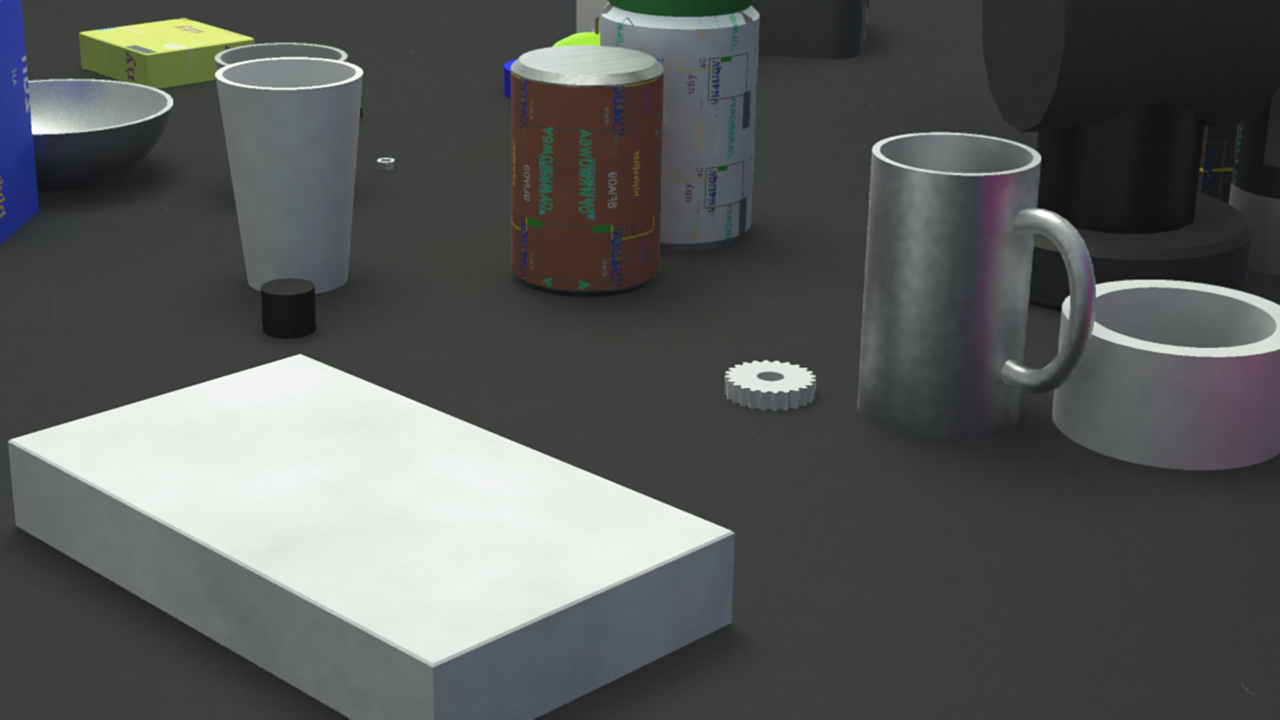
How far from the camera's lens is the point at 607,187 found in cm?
99.8

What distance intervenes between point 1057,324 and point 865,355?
0.164 meters

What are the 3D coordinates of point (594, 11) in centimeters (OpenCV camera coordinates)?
(-3.2, -24.6, 148.1)

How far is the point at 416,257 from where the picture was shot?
107.4 centimetres

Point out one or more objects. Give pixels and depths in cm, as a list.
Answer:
- box (158, 52): 140.5 cm
- mug (959, 287): 83.2 cm

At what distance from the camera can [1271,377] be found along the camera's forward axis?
828 mm

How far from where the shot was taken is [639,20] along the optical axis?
1.053 metres

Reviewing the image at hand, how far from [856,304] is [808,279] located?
0.043 m

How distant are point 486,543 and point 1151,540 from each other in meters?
0.255

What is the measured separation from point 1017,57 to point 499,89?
504 mm

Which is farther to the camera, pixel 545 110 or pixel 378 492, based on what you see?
pixel 545 110

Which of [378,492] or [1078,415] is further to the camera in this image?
[1078,415]

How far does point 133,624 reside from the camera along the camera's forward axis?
27.32 inches

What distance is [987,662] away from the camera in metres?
0.680

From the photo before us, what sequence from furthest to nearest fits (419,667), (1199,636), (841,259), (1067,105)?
(841,259) → (1067,105) → (1199,636) → (419,667)

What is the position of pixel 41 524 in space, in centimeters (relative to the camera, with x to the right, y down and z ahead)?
(-21.4, 5.9, 74.8)

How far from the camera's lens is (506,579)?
0.653 metres

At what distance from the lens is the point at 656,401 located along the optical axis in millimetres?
892
